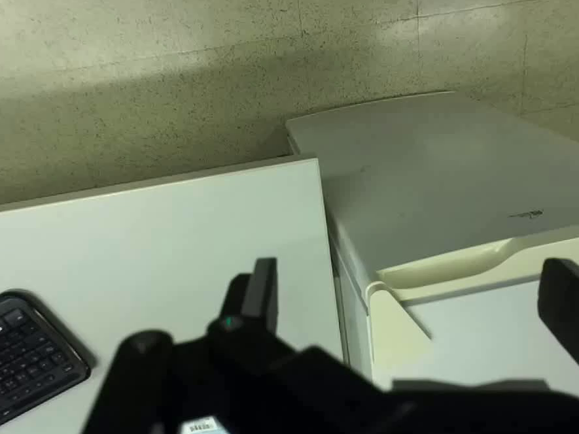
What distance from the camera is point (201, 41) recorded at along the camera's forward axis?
4.084 feet

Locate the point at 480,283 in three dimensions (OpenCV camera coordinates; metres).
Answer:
(0.233, 0.082, 0.571)

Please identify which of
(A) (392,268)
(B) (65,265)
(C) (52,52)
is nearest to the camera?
(A) (392,268)

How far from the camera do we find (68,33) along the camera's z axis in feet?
3.976

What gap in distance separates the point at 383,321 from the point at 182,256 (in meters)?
0.292

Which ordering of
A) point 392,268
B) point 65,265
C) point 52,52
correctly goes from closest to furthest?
1. point 392,268
2. point 65,265
3. point 52,52

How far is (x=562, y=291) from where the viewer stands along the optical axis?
14.2 cm

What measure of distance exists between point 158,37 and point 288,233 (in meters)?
0.797

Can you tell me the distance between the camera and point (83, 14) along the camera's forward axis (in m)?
1.200

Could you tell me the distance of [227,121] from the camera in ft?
4.363

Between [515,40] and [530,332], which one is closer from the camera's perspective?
[530,332]

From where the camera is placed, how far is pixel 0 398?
2.370 ft

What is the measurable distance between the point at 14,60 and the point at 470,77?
118.7cm

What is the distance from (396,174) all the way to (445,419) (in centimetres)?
76.7

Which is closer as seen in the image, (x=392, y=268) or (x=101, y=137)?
(x=392, y=268)

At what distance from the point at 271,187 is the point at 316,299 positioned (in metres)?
0.193

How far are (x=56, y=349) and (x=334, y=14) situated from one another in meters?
1.005

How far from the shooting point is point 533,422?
0.084 metres

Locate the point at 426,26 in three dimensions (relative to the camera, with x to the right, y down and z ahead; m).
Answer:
(0.370, -0.513, 1.278)

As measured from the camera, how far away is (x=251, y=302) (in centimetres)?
13.0

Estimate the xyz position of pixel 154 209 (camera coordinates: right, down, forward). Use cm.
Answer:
(-17.7, -1.0, 64.7)

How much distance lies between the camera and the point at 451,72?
1331 mm

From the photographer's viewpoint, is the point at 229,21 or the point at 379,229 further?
the point at 229,21
